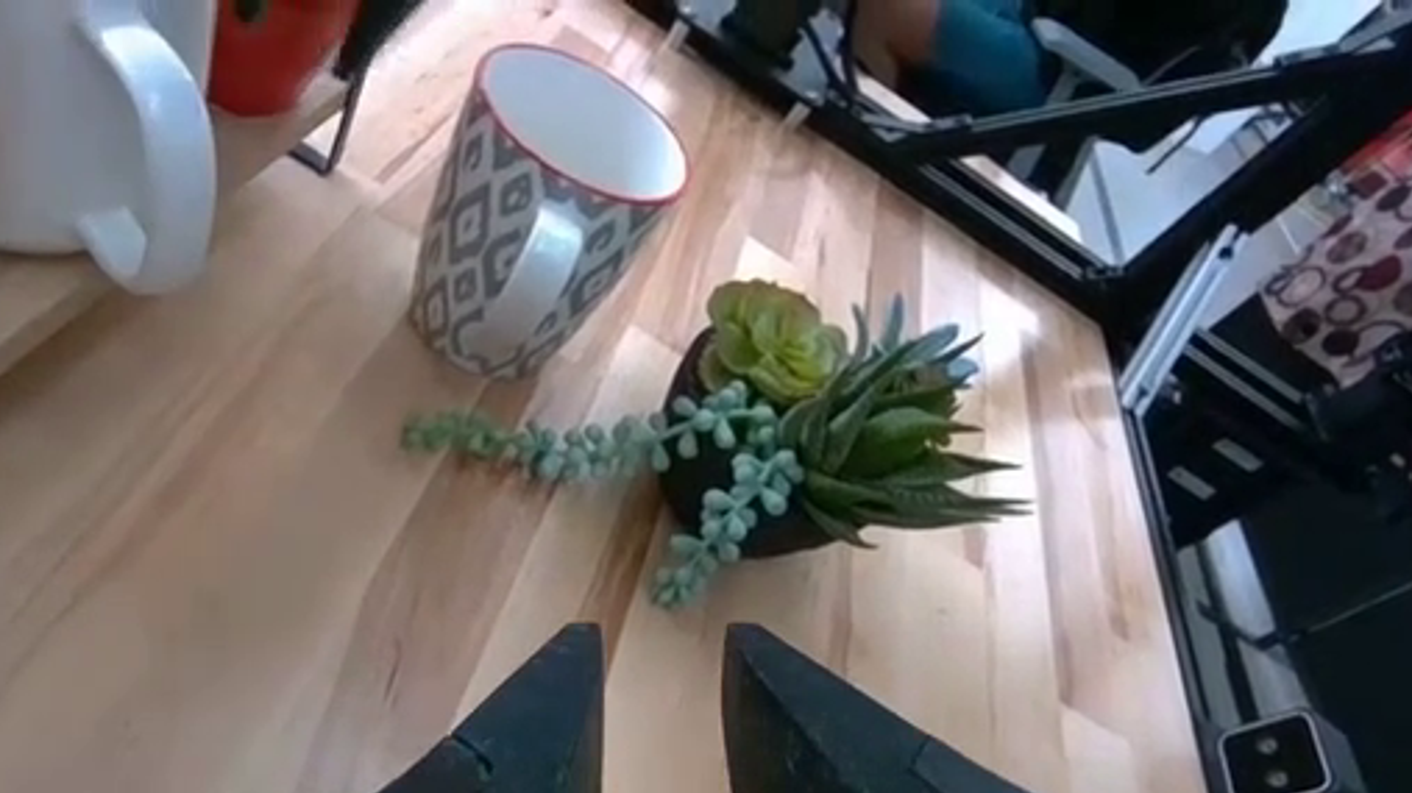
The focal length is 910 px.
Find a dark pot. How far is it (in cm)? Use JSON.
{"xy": [786, 532], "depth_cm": 33.8}
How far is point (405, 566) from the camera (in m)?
0.30
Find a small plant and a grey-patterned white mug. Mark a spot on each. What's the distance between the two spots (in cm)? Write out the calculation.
Small plant: pixel (842, 460), depth ≈ 31.0 cm
Grey-patterned white mug: pixel (600, 190), depth ≈ 29.4 cm
Difference across the image ≈ 12.1 cm
Depth difference = 31.0 - 29.4 = 1.6 cm
Straight-line distance = sqrt(difference across the image^2 + depth difference^2) = sqrt(12.1^2 + 1.6^2) = 12.2 cm
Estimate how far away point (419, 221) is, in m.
0.41
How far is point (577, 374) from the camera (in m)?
0.40
